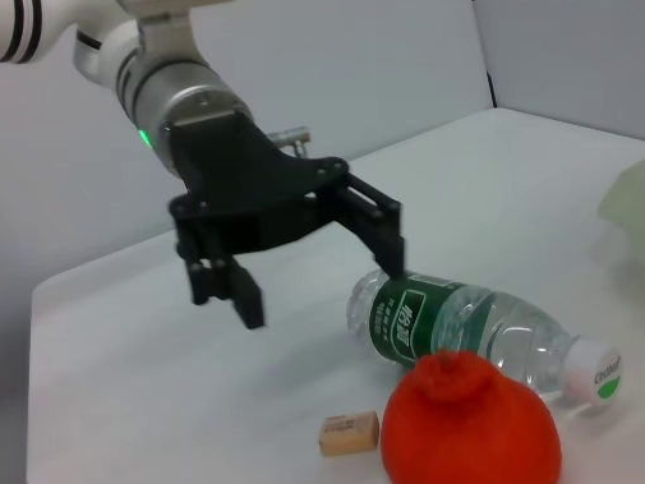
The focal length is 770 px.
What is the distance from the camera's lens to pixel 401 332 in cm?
46.9

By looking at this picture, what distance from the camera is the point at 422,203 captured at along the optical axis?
0.764 metres

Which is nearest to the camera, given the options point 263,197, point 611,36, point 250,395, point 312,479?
point 263,197

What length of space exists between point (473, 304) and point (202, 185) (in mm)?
173

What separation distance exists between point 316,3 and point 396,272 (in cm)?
58.4

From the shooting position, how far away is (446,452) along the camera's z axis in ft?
1.173

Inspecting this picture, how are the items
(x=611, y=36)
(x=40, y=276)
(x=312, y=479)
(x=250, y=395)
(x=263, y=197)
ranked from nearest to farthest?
1. (x=263, y=197)
2. (x=312, y=479)
3. (x=250, y=395)
4. (x=611, y=36)
5. (x=40, y=276)

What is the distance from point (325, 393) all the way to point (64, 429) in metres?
0.196

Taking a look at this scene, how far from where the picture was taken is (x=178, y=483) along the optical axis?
47.3cm

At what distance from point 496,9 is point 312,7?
21.6cm

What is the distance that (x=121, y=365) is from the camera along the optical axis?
0.634 metres

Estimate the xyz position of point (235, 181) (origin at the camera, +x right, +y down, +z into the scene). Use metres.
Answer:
(-0.041, -0.029, 0.372)

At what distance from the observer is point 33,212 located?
0.878 metres

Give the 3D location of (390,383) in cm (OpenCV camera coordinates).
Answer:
(4.4, 9.1, 49.9)

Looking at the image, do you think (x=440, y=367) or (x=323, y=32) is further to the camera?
(x=323, y=32)

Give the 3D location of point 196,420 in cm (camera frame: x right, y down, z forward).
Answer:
(-8.4, 12.0, 52.9)

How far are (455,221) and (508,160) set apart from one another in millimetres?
145

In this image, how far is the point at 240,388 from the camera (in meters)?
0.549

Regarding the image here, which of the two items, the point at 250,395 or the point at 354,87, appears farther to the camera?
the point at 354,87

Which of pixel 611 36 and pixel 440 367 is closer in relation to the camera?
pixel 440 367

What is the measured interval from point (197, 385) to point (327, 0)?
1.670 ft

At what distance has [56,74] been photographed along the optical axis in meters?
0.841

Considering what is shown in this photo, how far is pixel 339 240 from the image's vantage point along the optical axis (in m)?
0.739
